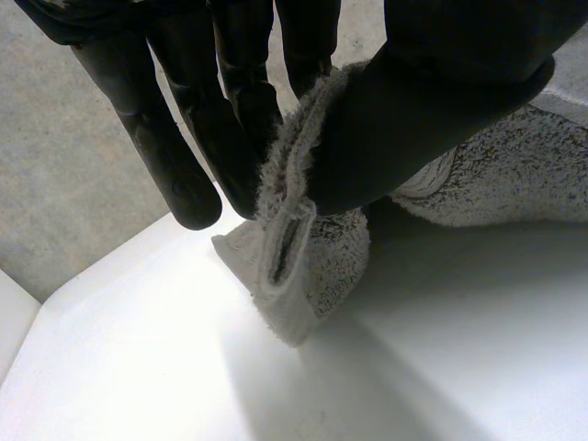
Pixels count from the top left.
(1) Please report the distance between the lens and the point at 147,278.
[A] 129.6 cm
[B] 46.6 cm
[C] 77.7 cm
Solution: [B]
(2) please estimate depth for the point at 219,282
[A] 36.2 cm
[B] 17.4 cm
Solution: [A]
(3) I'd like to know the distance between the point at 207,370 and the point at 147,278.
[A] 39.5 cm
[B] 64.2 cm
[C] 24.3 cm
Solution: [C]
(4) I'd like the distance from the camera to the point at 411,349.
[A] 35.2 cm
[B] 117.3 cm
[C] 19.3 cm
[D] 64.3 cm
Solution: [C]
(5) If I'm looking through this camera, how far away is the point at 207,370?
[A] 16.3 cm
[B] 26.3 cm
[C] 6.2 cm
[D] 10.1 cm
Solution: [B]
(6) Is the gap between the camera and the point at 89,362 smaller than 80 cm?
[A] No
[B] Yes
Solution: [B]
